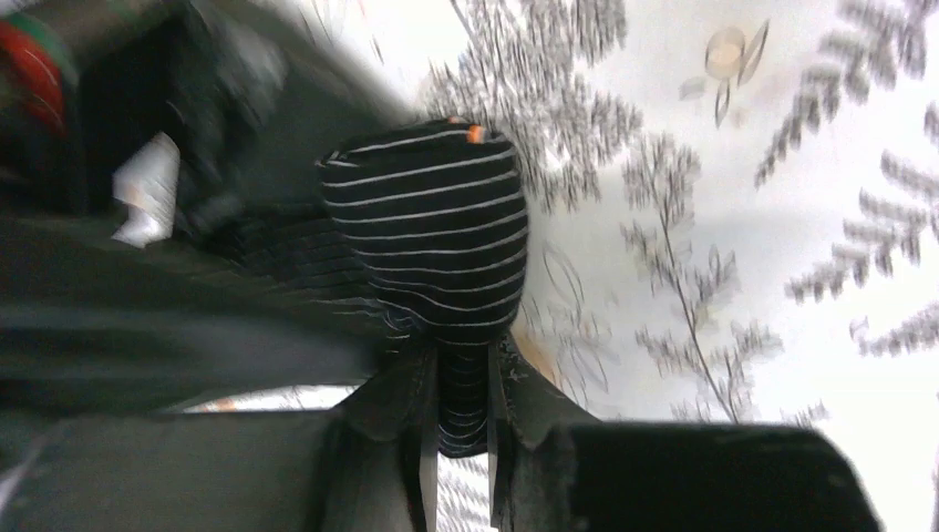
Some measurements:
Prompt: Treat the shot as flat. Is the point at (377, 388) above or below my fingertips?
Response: below

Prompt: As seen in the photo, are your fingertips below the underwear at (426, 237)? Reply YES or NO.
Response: YES

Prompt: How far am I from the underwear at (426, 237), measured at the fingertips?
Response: 1.8 in

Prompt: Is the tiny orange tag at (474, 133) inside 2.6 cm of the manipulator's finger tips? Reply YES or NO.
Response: NO

